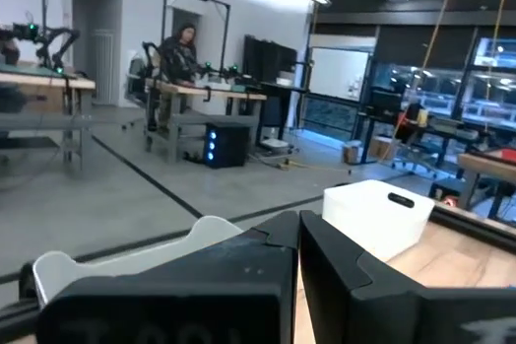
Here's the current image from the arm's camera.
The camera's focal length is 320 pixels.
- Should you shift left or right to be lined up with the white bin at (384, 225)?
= right
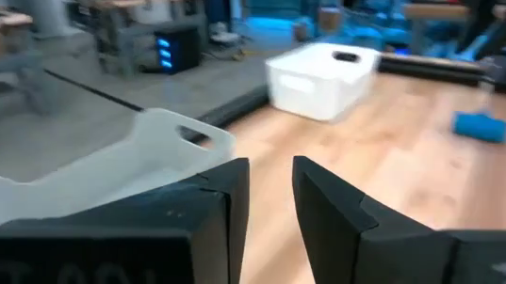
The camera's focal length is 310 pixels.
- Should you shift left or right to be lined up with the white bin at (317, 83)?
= right
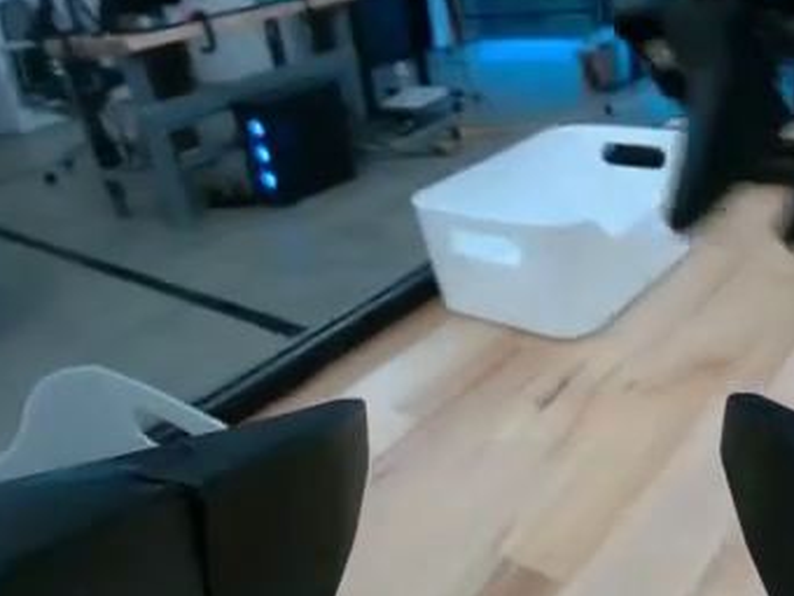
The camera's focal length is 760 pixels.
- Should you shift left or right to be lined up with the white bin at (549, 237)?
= right
